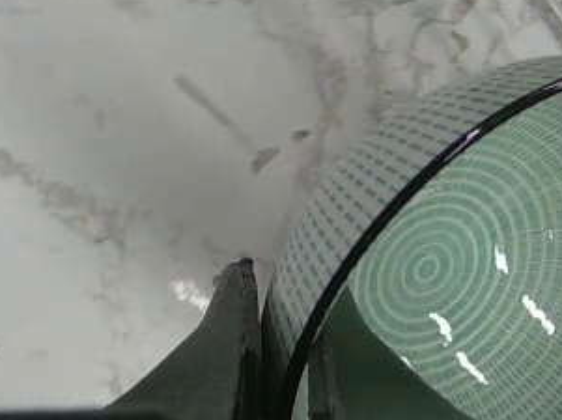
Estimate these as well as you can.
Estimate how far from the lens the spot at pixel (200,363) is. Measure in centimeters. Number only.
9.3
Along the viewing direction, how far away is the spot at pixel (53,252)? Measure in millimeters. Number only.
353
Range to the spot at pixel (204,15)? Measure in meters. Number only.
0.350
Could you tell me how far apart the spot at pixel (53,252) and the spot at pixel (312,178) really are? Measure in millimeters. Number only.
129
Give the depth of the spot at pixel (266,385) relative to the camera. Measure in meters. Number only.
0.085
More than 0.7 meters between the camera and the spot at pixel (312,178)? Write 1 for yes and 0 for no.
0
